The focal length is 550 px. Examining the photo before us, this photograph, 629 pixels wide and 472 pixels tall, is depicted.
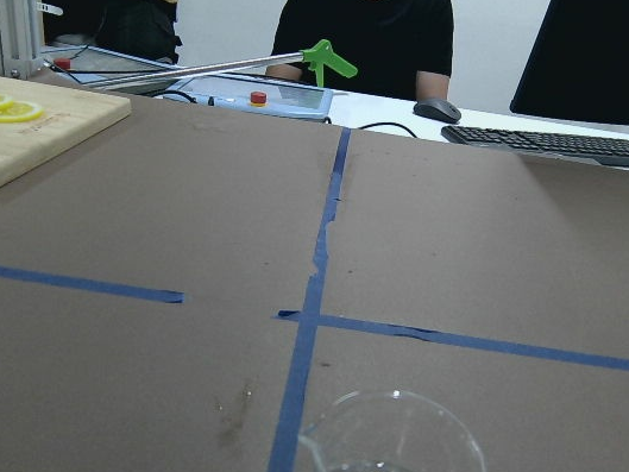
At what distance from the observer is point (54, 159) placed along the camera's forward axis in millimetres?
466

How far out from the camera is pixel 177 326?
29.1 centimetres

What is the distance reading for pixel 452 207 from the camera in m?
0.483

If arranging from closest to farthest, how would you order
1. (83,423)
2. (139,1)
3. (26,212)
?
(83,423) < (26,212) < (139,1)

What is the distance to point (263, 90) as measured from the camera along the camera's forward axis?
3.532 ft

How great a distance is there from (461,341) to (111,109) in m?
0.420

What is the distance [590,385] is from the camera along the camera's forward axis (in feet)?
0.939

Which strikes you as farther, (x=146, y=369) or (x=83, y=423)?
(x=146, y=369)

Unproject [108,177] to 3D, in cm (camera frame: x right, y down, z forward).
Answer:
(-16.5, -4.7, 44.9)

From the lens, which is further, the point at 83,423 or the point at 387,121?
the point at 387,121

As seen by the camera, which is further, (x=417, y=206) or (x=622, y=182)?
(x=622, y=182)

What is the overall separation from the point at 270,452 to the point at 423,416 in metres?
0.074

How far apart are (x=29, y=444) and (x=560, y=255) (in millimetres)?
372

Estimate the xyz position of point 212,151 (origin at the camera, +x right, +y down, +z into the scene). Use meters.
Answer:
(-0.098, -0.081, 0.533)

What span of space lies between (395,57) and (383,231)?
3.670 feet

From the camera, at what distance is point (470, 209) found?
0.483m

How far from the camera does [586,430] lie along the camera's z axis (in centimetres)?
25.6

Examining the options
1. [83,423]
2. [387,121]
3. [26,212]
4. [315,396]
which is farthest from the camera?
[387,121]

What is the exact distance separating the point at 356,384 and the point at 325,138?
39.6 cm

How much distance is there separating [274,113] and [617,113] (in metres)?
0.538

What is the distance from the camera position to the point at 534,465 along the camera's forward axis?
235 millimetres

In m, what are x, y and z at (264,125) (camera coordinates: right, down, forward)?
(-0.057, -0.127, 0.631)

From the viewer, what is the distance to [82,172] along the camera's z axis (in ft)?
1.473
